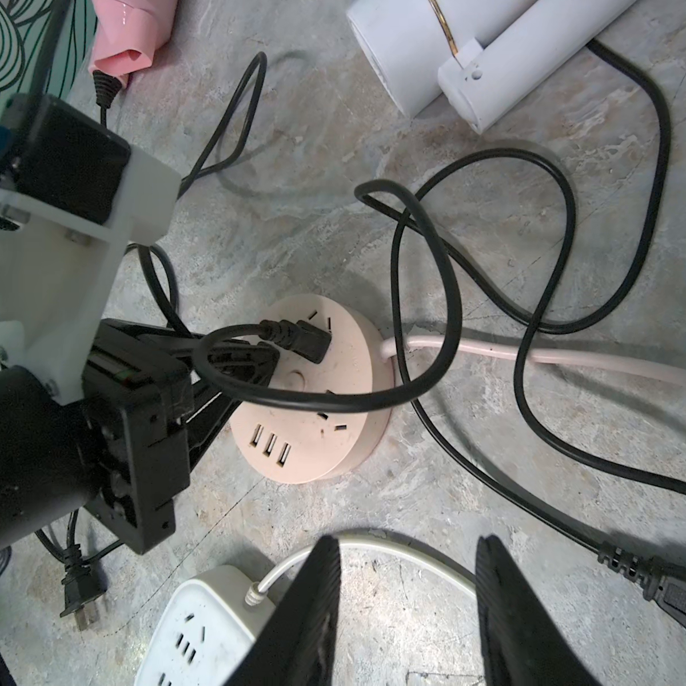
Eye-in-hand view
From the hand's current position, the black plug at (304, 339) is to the left.
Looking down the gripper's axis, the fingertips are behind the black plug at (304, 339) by 139 millimetres.
